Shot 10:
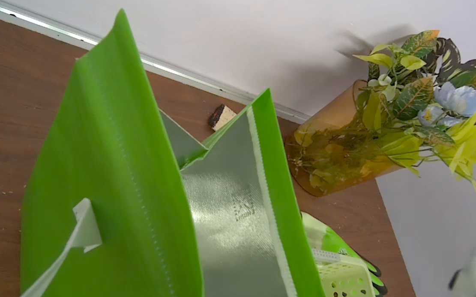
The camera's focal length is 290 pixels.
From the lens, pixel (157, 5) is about 433 mm away.
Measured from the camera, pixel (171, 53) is 514 mm away.
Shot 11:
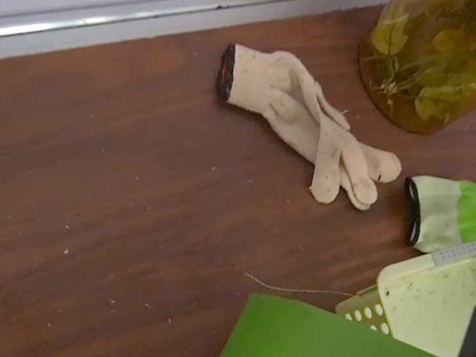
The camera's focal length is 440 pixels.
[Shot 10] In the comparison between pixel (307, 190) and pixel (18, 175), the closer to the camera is pixel (18, 175).
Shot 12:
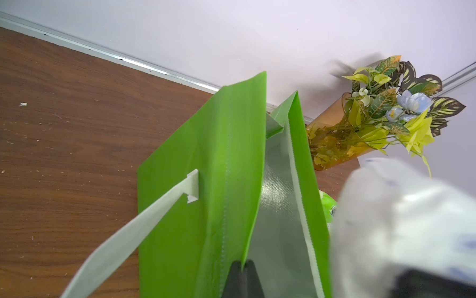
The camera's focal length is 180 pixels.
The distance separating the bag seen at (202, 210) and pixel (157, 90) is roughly 374 mm.
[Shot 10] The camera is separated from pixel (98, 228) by 129 mm.
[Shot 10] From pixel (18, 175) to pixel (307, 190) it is 502 mm.
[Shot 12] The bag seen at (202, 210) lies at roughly 124 mm from the camera.
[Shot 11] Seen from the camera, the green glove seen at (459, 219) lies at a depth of 493 mm.
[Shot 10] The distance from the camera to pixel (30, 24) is 376 mm.
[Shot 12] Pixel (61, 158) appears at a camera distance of 279 mm.
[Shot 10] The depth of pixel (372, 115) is 514 mm.
